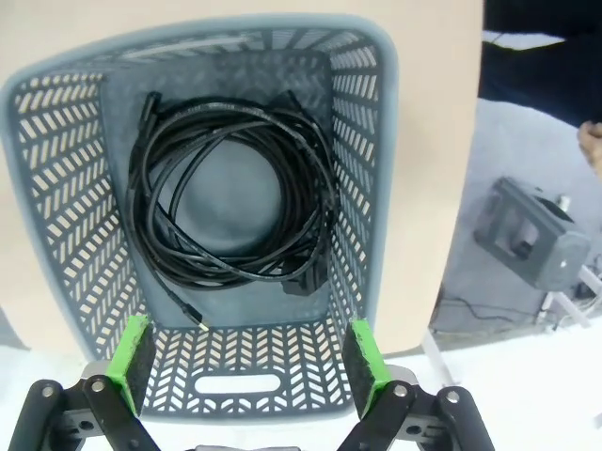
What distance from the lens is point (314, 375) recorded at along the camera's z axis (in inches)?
12.51

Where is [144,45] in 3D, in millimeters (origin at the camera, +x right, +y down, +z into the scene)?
(-80, -97, 144)

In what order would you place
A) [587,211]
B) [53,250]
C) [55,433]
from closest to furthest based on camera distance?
[55,433]
[53,250]
[587,211]

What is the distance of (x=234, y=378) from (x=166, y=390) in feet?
0.234

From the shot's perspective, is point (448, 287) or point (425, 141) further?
point (448, 287)

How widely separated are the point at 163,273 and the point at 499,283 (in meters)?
1.664

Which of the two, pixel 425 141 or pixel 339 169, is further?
pixel 425 141

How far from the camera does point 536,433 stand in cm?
112.0

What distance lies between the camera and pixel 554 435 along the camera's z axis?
1.081 meters

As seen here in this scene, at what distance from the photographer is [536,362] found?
1484 mm

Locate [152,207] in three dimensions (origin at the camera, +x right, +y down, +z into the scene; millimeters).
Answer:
(-122, -22, 264)

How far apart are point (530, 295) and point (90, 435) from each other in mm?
2023

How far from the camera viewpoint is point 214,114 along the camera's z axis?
24.7 centimetres

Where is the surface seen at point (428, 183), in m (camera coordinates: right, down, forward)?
(0.124, -0.049, 0.316)

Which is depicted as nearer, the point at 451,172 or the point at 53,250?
the point at 53,250

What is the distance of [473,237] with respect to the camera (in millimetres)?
1370

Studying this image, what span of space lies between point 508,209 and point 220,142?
1.351 metres

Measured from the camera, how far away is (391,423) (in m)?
0.081

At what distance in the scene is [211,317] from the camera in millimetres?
366

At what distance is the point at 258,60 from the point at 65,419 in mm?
262

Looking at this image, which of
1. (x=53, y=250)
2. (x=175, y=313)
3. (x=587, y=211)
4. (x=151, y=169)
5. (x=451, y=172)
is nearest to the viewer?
(x=53, y=250)

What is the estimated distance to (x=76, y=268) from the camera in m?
0.219

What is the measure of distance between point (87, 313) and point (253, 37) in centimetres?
23.1
